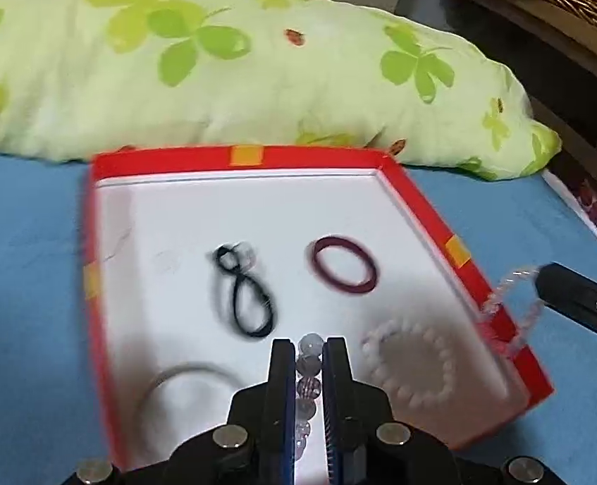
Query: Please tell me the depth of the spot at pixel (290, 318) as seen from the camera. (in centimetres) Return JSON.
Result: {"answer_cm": 26.9}
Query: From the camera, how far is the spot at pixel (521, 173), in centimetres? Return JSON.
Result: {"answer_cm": 52.4}
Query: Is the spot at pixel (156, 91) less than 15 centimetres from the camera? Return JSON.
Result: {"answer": false}
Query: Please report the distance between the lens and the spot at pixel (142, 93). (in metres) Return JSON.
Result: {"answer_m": 0.315}
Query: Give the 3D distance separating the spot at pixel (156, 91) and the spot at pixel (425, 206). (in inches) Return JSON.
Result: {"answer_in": 9.6}
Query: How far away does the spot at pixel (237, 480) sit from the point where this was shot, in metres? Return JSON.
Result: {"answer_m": 0.071}
